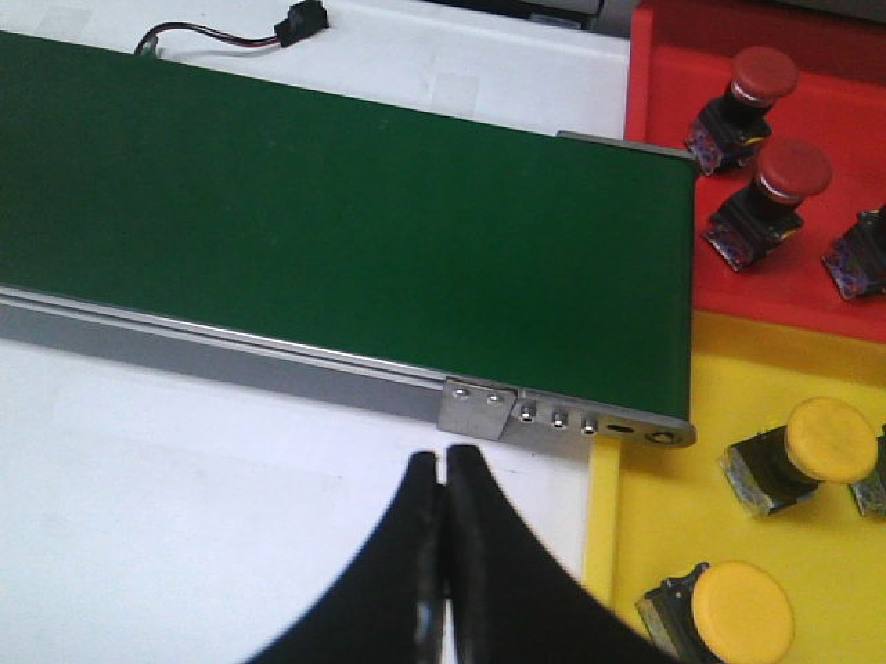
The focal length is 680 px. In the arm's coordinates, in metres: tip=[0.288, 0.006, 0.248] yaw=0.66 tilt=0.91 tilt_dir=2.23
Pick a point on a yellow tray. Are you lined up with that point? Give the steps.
Yellow tray: at (651, 513)
Spot straight below the gripper: (453, 647)
Error right in the picture ≈ 0.102 m
Error up in the picture ≈ 0.059 m
Picture right, in the arm's axes = (cos(yaw), sin(yaw)) = (cos(0.66), sin(0.66)) = (0.790, 0.613)
Picture up, in the arm's axes = (-sin(yaw), cos(yaw)) = (-0.613, 0.790)
Move = error right × picture right + error up × picture up = 0.102 × (0.790, 0.613) + 0.059 × (-0.613, 0.790) = (0.044, 0.109) m
New position = tip + move = (0.288, 0.006) + (0.044, 0.109) = (0.332, 0.115) m
Length of the move = √(0.044² + 0.109²) = 0.118 m
Lined up (within 0.02 m)? 0.118 ≥ 0.02, so no
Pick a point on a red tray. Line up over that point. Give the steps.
Red tray: at (663, 83)
Spot straight below the gripper: (453, 647)
Error right in the picture ≈ 0.162 m
Error up in the picture ≈ 0.359 m
Picture right, in the arm's axes = (cos(yaw), sin(yaw)) = (cos(0.66), sin(0.66)) = (0.790, 0.613)
Picture up, in the arm's axes = (-sin(yaw), cos(yaw)) = (-0.613, 0.790)
Move = error right × picture right + error up × picture up = 0.162 × (0.790, 0.613) + 0.359 × (-0.613, 0.790) = (-0.092, 0.383) m
New position = tip + move = (0.288, 0.006) + (-0.092, 0.383) = (0.196, 0.389) m
Length of the move = √((-0.092)² + 0.383²) = 0.394 m
Lined up already (within 0.02 m)? 0.394 ≥ 0.02, so no
